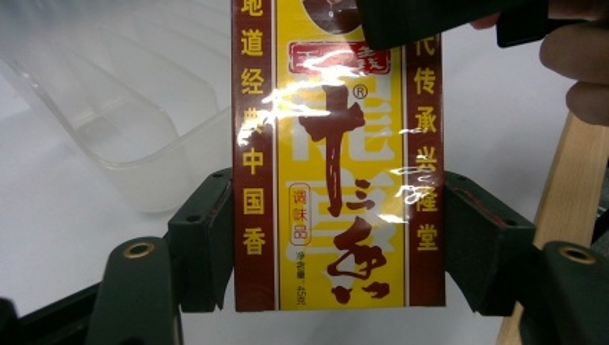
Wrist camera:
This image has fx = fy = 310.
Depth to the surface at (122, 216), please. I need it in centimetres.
18.3 centimetres
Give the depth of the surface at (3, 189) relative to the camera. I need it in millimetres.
195 millimetres
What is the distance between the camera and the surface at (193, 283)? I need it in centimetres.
6.6 centimetres
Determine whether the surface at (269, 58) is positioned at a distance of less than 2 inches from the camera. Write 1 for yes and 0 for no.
0
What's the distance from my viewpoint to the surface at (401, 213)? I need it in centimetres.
8.0 centimetres
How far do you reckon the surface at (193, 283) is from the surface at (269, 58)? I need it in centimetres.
5.6 centimetres
